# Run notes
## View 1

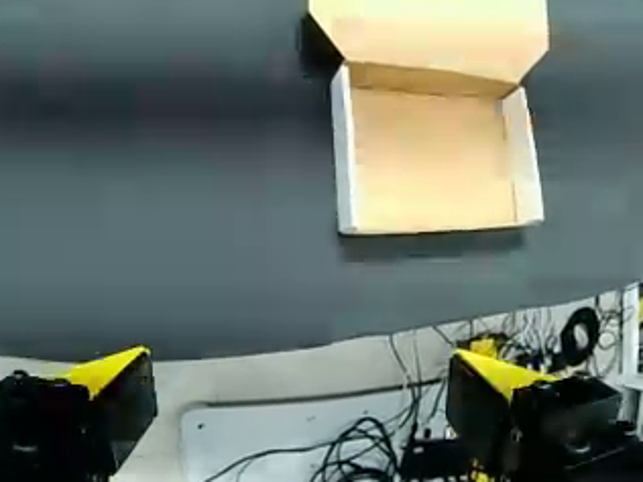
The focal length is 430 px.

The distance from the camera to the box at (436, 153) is 39.8 centimeters.
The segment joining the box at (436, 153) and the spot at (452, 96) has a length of 6.8 centimeters.
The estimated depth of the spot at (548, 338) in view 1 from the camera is 130.6 centimeters.
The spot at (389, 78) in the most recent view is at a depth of 37.2 centimeters.
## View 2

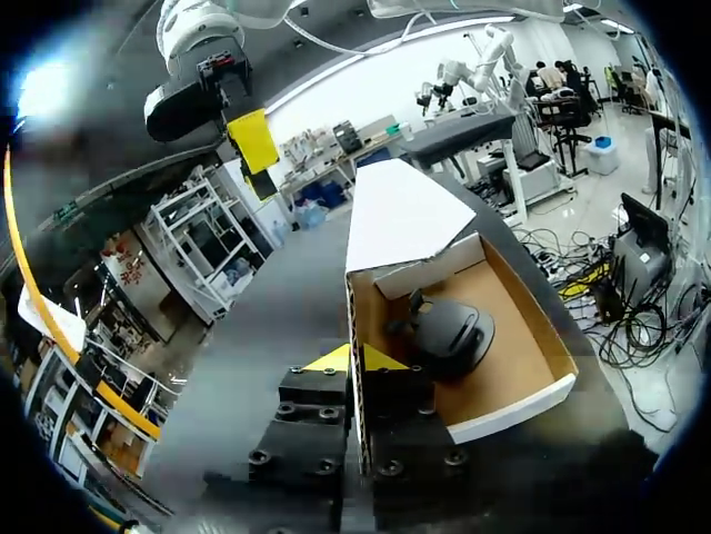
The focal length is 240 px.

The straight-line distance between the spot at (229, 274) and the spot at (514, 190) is 344.0 centimeters.
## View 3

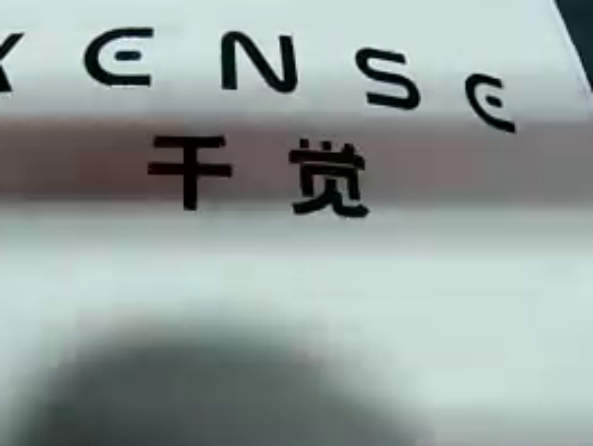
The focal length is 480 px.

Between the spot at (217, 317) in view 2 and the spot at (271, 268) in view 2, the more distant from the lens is the spot at (217, 317) in view 2.
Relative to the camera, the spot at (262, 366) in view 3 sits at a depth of 10.9 centimeters.
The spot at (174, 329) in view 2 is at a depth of 315.8 centimeters.
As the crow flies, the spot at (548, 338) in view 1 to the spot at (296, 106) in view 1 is 131.5 centimeters.
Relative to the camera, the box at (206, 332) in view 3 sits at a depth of 11.0 centimeters.
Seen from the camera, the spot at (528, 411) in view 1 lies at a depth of 6.9 centimeters.
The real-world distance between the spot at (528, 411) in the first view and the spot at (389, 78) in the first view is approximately 35.4 centimeters.
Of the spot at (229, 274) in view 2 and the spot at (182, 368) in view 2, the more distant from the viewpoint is the spot at (229, 274) in view 2.
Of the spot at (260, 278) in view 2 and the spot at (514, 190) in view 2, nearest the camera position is the spot at (260, 278) in view 2.
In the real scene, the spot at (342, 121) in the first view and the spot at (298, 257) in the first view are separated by 12.1 centimeters, point to point.
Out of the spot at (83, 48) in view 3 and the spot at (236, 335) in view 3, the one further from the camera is the spot at (83, 48) in view 3.
